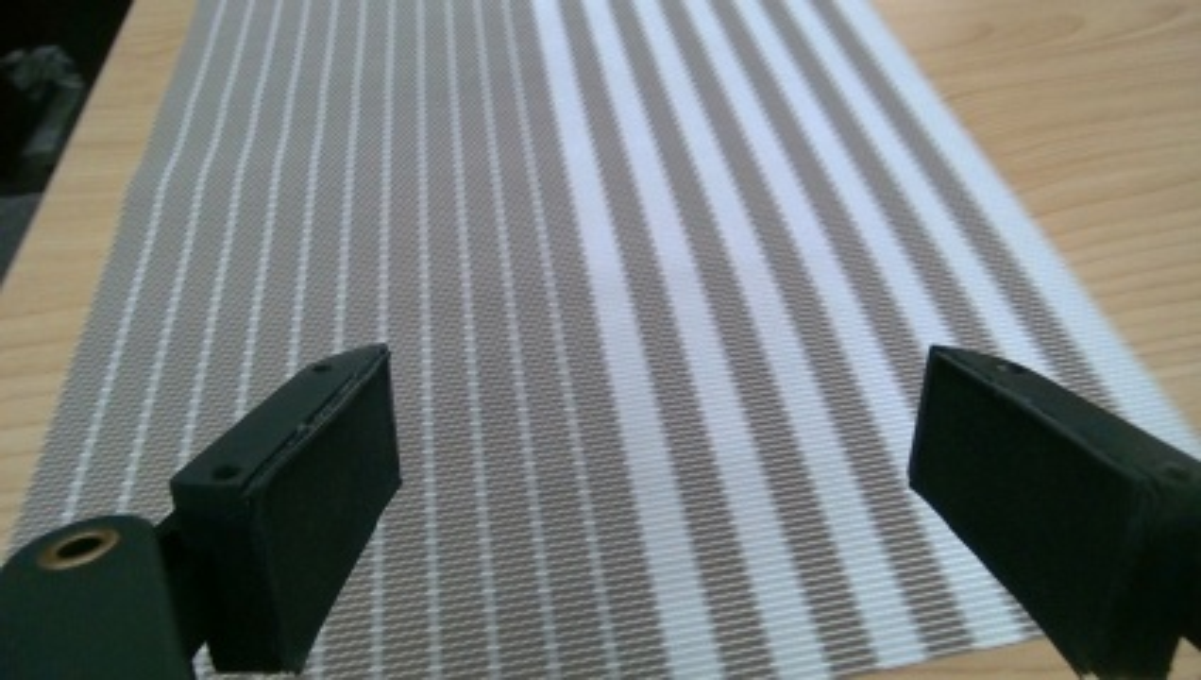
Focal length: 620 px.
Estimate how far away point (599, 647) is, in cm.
13.5
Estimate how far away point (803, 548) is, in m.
0.15
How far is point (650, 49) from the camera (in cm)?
25.5
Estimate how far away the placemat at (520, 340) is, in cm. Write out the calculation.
Actual size ≈ 30.3 cm
Endpoints: (83, 340), (1120, 340)
Apparent size = 1120 - 83 = 1037 px
Depth = focal length × actual size / apparent size = 620 × 30.3 / 1037 = 18.1 cm
